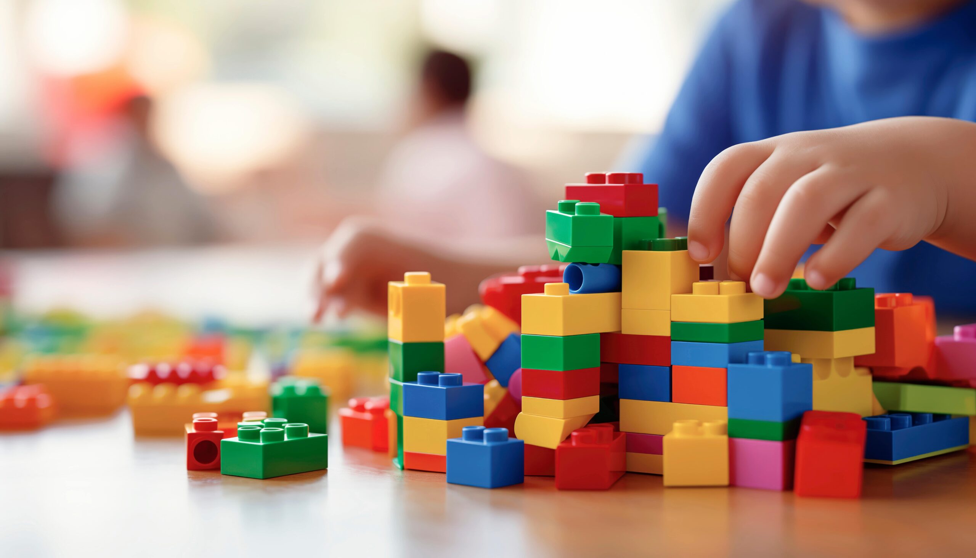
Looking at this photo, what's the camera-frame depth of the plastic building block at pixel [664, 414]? 55.1 centimeters
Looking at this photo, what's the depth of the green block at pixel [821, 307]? 56.0 centimeters
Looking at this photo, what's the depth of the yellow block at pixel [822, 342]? 56.3 centimeters
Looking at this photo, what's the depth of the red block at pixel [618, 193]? 56.2 centimeters
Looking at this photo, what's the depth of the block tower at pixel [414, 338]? 57.8 centimeters
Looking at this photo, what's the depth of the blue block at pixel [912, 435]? 57.7 centimeters
